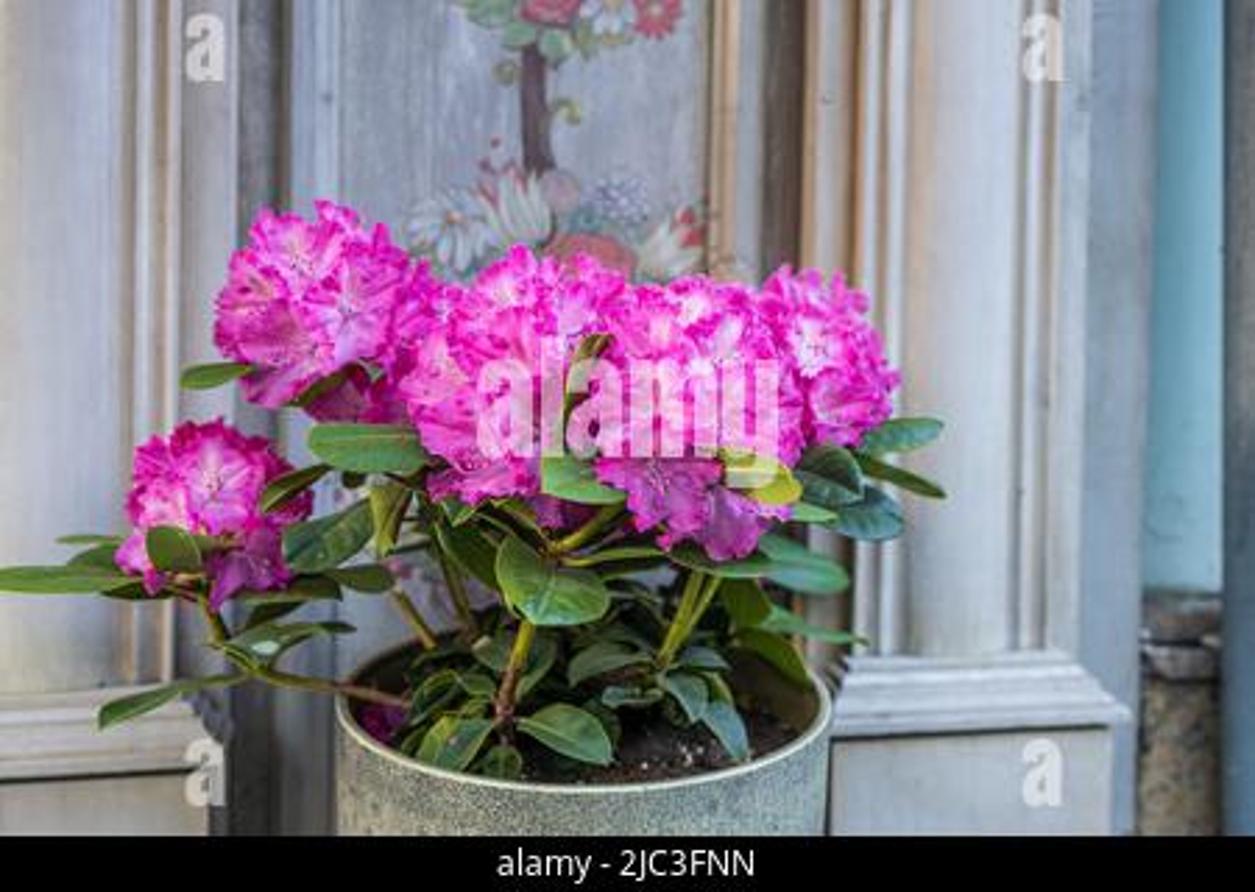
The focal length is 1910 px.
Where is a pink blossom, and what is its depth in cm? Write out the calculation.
Pixel: (497, 369)
Edges: (436, 497), (548, 260)
Size in the image = √((548 − 436)² + (497 − 260)²) = 262 px
Physical size ≈ 16.2 cm
Depth = focal length × physical size ÷ size in the image = 1910 × 16.2 ÷ 262 = 118.1 cm
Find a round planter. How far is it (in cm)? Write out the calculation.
Pixel: (592, 806)
Edges: (341, 790), (826, 779)
Size in the image = √((826 − 341)² + (790 − 779)²) = 485 px
Physical size ≈ 31.5 cm
Depth = focal length × physical size ÷ size in the image = 1910 × 31.5 ÷ 485 = 124.1 cm
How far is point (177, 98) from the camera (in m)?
1.483
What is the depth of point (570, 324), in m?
1.195
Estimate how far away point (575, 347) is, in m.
1.186
